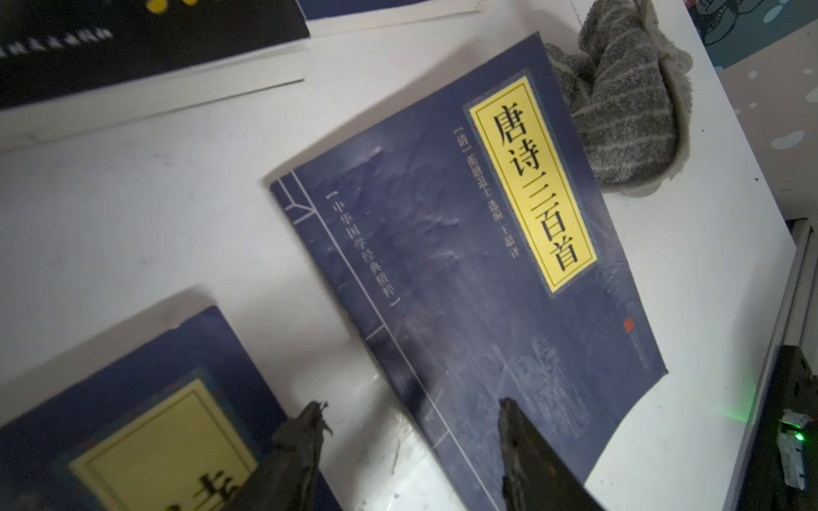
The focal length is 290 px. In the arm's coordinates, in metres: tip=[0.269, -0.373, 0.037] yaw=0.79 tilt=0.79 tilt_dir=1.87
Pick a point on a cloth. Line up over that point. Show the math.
Cloth: pixel (620, 101)
Where the gripper would land: (380, 395)
Offset right in the picture ≈ 0.126 m
Offset up in the picture ≈ 0.140 m
Picture right, in the arm's axes = (cos(yaw), sin(yaw)) = (cos(0.79), sin(0.79)) = (0.704, 0.710)
Picture up, in the arm's axes = (-sin(yaw), cos(yaw)) = (-0.710, 0.704)
Move = offset right · picture right + offset up · picture up = 0.126 · (0.704, 0.710) + 0.140 · (-0.710, 0.704) = (-0.011, 0.188) m
Goal = tip + move = (0.269, -0.373) + (-0.011, 0.188) = (0.258, -0.185) m
Distance to move = √((-0.011)² + 0.188²) = 0.188 m
Lined up to begin with (within 0.02 m)? 0.188 ≥ 0.02, so no
